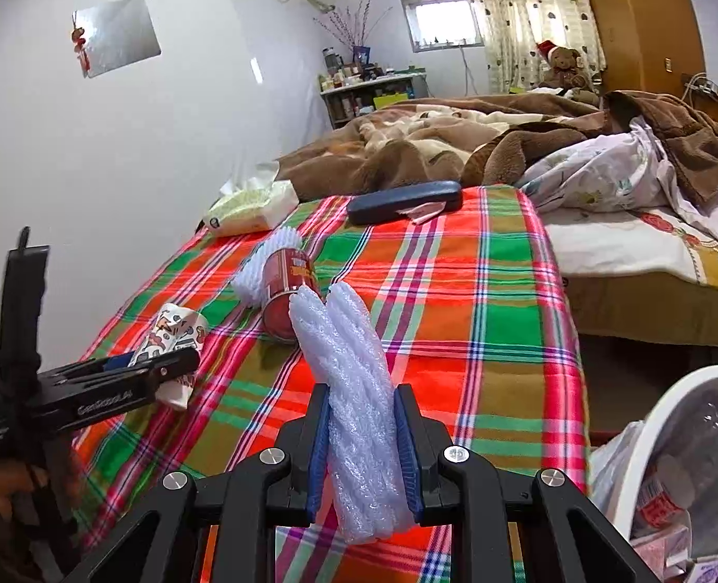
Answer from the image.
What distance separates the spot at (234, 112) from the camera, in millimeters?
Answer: Somewhere near 1427 millimeters.
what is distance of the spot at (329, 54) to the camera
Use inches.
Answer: About 81.6 inches.
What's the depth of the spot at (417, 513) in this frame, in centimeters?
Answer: Depth: 6.3 centimeters.
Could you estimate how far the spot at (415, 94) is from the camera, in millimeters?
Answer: 1947 millimeters.
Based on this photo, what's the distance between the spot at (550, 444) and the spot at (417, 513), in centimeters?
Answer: Just about 12.6 centimeters.
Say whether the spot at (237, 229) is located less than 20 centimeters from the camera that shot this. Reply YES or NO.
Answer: NO
